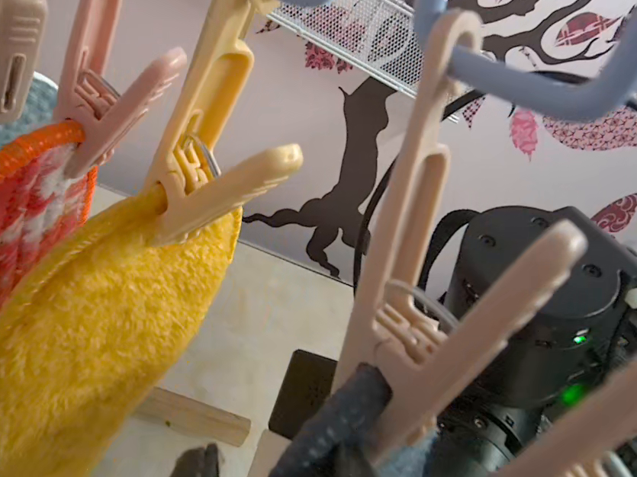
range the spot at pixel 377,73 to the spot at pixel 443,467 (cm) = 52.3
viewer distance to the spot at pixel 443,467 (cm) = 23.0
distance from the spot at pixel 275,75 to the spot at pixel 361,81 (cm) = 11.3
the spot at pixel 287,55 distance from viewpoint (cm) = 64.7
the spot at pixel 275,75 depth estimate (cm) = 65.9
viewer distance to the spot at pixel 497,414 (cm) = 24.6
